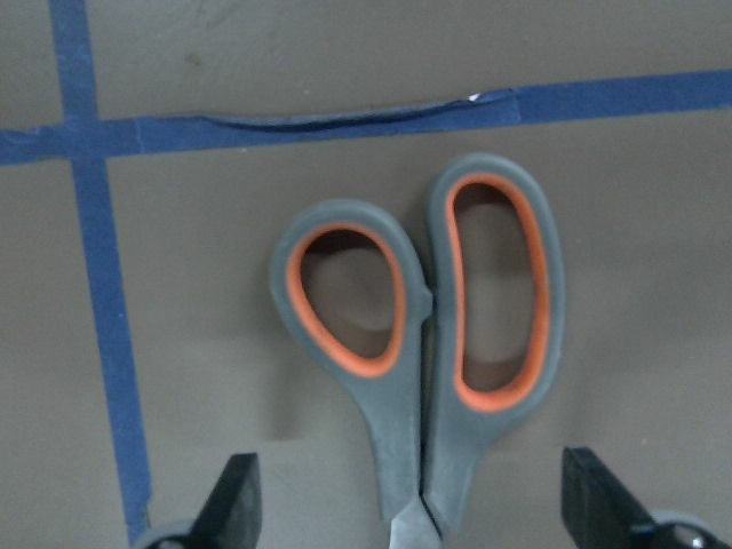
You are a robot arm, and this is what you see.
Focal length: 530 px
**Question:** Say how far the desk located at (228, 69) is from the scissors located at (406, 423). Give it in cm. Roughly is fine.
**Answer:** About 11 centimeters apart.

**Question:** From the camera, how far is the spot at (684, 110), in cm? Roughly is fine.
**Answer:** 14 centimeters, roughly.

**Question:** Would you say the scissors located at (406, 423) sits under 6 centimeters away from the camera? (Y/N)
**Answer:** N.

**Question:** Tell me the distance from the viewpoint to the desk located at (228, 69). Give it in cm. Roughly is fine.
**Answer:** Looks like 14 centimeters.

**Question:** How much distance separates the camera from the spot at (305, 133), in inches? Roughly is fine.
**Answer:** Maybe 6 inches.

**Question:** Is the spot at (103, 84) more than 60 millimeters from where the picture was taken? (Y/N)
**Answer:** Y.

